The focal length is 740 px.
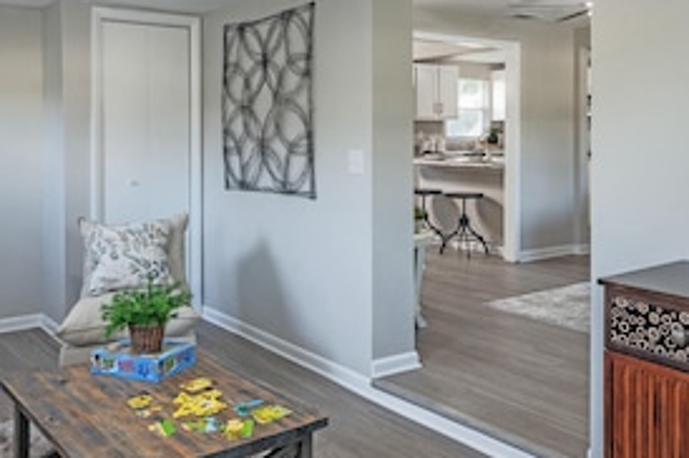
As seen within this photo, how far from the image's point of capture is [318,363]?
434 cm

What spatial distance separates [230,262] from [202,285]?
0.45 m

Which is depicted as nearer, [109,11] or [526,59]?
[109,11]

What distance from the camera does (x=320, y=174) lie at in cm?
423

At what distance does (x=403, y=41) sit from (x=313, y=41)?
60cm

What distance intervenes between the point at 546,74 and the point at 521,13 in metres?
0.91

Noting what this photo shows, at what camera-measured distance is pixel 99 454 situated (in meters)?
2.15

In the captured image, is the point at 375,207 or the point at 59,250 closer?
the point at 375,207

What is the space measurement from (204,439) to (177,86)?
11.6 feet

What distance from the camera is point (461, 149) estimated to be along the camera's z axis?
31.7 ft

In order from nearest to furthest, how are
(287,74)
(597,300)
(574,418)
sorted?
1. (597,300)
2. (574,418)
3. (287,74)

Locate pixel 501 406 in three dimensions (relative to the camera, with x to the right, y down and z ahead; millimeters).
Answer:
(752, 831, 3580)

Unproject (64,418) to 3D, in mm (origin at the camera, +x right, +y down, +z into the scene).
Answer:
(-881, 587, 2404)

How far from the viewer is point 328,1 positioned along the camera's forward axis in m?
4.08

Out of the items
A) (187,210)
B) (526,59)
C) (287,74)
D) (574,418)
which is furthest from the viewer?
(526,59)

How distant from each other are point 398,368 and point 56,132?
277 centimetres

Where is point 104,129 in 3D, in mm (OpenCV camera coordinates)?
(-1611, -684, 4957)

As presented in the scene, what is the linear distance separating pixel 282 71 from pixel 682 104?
259 cm

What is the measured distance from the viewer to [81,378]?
2768 mm

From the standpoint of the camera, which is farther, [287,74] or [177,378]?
[287,74]

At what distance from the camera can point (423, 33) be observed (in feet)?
19.8

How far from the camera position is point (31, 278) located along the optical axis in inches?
206

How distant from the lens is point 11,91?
5029 millimetres
